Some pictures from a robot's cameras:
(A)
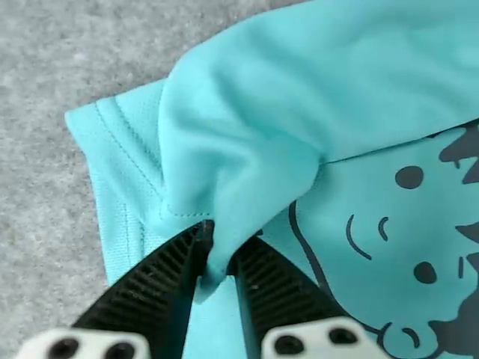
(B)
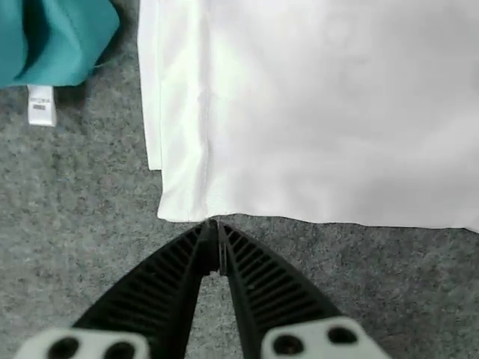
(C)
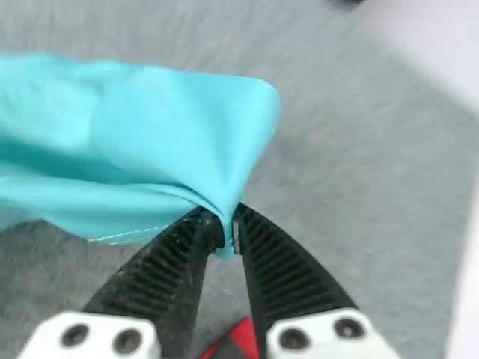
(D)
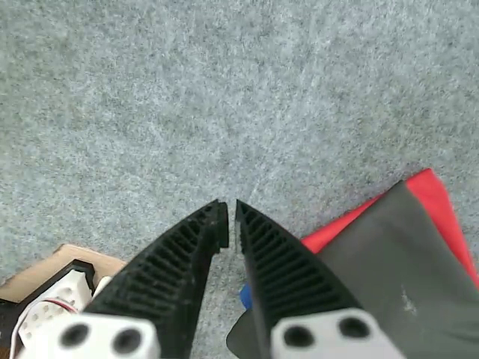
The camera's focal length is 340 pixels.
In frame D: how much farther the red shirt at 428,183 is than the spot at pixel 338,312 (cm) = 15
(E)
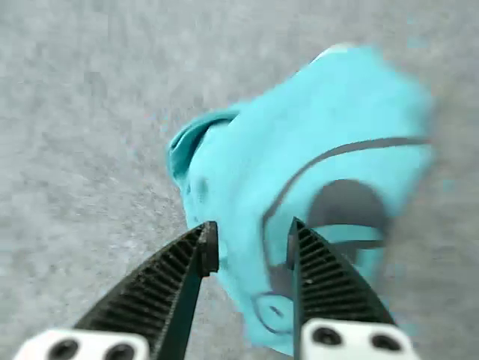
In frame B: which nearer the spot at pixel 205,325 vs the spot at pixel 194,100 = spot at pixel 194,100
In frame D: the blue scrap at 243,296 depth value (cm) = 26
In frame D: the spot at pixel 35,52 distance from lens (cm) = 20
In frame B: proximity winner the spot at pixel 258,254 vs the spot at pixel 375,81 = spot at pixel 258,254
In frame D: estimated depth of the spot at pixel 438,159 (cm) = 24
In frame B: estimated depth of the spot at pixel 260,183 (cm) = 16
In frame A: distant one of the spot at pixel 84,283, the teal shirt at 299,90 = spot at pixel 84,283
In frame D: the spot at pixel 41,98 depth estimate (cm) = 21
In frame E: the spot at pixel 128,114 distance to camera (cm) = 27
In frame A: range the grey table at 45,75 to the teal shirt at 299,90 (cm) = 10
